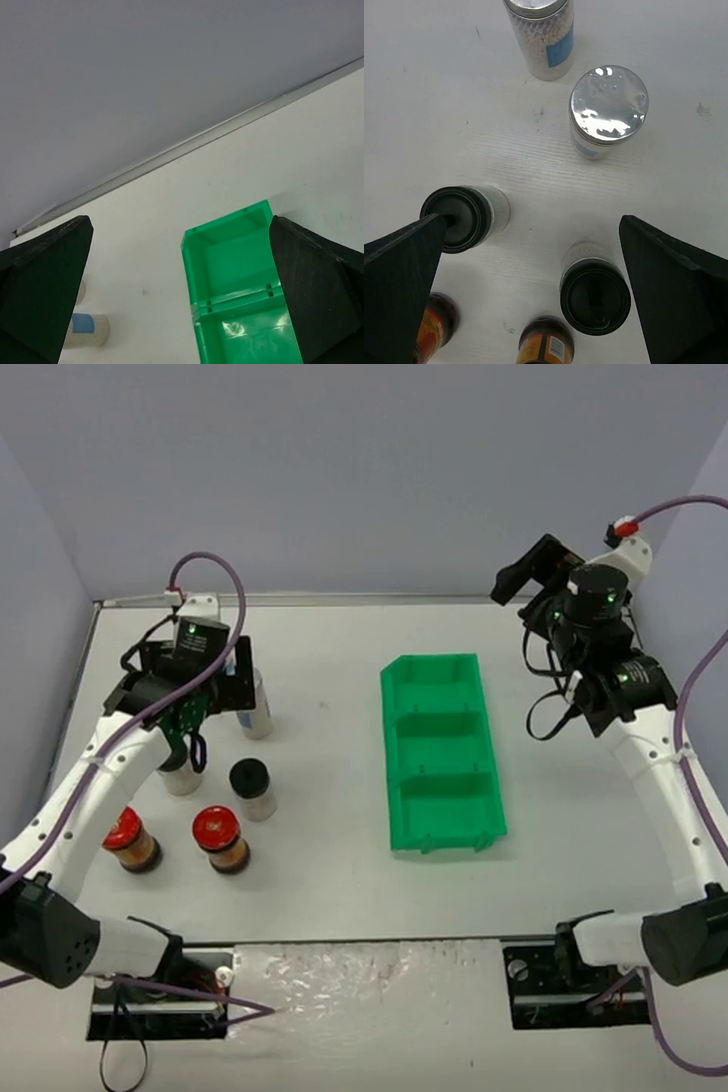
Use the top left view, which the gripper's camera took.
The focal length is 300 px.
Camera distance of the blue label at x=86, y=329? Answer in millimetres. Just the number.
541

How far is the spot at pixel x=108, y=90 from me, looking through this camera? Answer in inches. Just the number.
20.8

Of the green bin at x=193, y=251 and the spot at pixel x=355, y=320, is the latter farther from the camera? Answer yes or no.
No

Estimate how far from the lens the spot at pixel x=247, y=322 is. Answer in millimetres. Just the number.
453

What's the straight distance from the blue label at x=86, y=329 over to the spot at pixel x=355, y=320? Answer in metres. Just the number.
0.566

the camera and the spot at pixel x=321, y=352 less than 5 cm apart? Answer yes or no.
No

